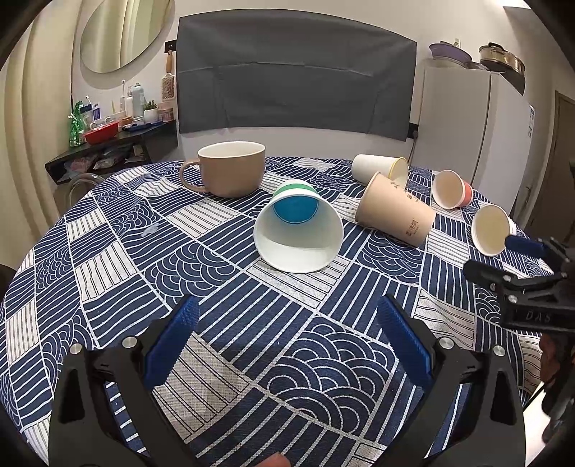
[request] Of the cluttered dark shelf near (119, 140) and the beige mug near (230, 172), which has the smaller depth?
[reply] the beige mug
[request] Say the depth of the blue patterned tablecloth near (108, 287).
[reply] about 15.7 cm
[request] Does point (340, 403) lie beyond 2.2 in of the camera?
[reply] yes
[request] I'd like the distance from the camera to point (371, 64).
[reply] about 76.4 cm
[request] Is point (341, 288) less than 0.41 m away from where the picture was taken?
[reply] yes
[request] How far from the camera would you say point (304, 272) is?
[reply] about 19.7 cm
